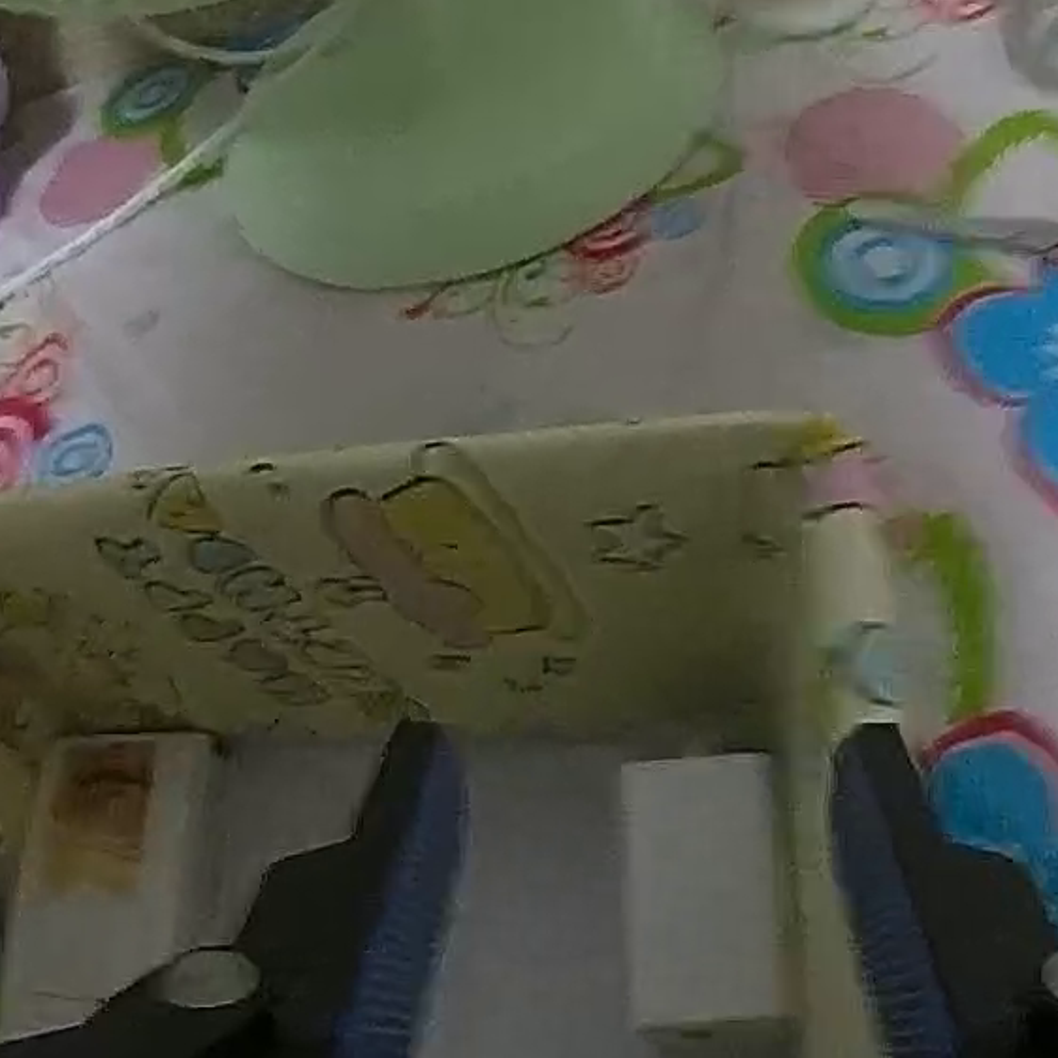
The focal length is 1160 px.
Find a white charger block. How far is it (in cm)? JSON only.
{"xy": [699, 819], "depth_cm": 18.4}
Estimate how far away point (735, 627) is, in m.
0.195
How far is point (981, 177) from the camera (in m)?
0.326
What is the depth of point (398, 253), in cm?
33.9
